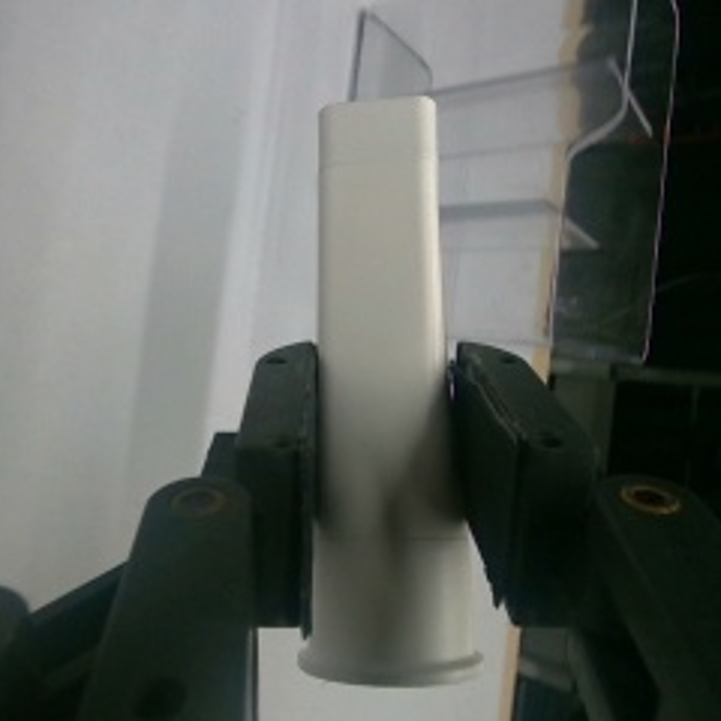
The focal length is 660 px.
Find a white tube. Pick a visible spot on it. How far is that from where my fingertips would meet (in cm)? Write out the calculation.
Where the fingertips would meet: pixel (377, 397), depth ≈ 11.2 cm
White tube: pixel (392, 635), depth ≈ 8.3 cm
Ahead = object depth - fingertip depth = 8.3 - 11.2 = -2.9 cm
Right of the fingertips ≈ 0.0 cm
Down from the fingertips ≈ 2.9 cm
Total distance = √(ahead² + right² + down²) = √((-2.9)² + 0.0² + 2.9²) = 4.1 cm
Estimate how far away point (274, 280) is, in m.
0.220
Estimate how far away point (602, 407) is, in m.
1.572
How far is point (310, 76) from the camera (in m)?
0.228
